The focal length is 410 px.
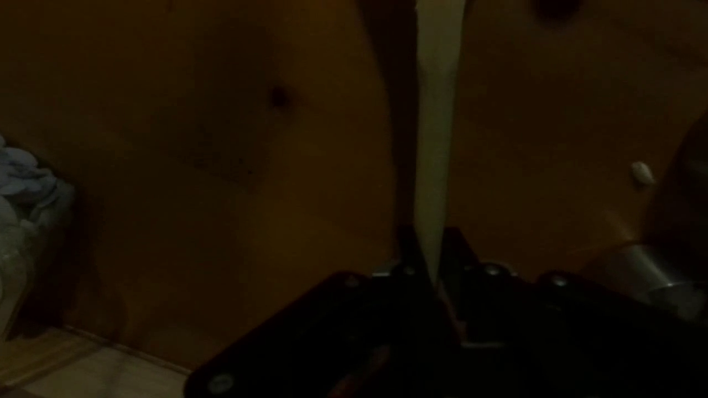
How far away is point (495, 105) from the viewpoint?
17.6 centimetres

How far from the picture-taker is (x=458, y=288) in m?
0.141

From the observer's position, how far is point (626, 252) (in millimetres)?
196

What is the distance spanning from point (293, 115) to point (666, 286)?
0.180 metres

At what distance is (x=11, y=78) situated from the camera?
19.3cm

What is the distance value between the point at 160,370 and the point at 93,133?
0.158 meters

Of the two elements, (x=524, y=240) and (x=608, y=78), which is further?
(x=524, y=240)

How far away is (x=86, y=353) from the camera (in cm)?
25.5

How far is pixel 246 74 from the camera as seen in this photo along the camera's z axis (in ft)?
0.593

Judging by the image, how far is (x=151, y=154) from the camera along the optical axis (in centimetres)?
20.3

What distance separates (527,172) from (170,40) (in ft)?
0.558

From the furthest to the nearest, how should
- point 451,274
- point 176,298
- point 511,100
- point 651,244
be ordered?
1. point 176,298
2. point 651,244
3. point 511,100
4. point 451,274

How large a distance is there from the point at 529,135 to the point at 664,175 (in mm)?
63

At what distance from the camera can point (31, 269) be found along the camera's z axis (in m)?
0.205

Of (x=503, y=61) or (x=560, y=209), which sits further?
(x=560, y=209)

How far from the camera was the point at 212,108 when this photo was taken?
189 mm

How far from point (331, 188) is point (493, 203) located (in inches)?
3.10

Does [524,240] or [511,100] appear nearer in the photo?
[511,100]

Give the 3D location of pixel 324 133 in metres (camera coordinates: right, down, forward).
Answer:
(-0.015, -0.032, 0.189)

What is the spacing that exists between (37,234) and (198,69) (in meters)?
0.114

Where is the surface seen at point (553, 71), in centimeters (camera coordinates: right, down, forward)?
(8.1, -5.4, 16.8)

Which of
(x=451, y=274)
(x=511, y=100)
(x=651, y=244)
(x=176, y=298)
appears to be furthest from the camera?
(x=176, y=298)

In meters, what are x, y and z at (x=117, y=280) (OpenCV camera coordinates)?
(-0.144, 0.047, 0.243)
